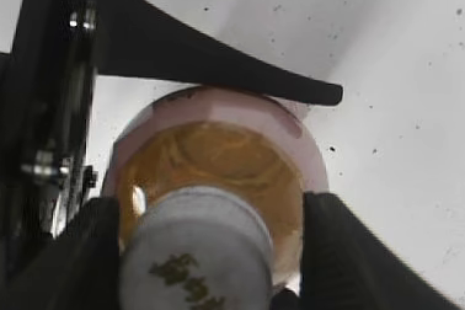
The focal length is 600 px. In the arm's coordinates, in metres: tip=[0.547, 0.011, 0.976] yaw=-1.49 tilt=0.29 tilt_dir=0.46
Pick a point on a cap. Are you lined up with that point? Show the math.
Cap: at (196, 273)
Spot straight below the gripper: (213, 243)
Offset right in the image ≈ -0.001 m
Offset up in the image ≈ 0.001 m
Image right, in the arm's axes = (cos(yaw), sin(yaw)) = (cos(-1.49), sin(-1.49)) = (0.081, -0.997)
Image up, in the arm's axes = (-sin(yaw), cos(yaw)) = (0.997, 0.081)
Move = offset right × image right + offset up × image up = -0.001 × (0.081, -0.997) + 0.001 × (0.997, 0.081) = (0.001, 0.001) m
New position = tip + move = (0.547, 0.011) + (0.001, 0.001) = (0.548, 0.012) m
Length of the move = √(0.001² + 0.001²) = 0.001 m
Lined up (within 0.02 m)? 0.001 < 0.02, so yes
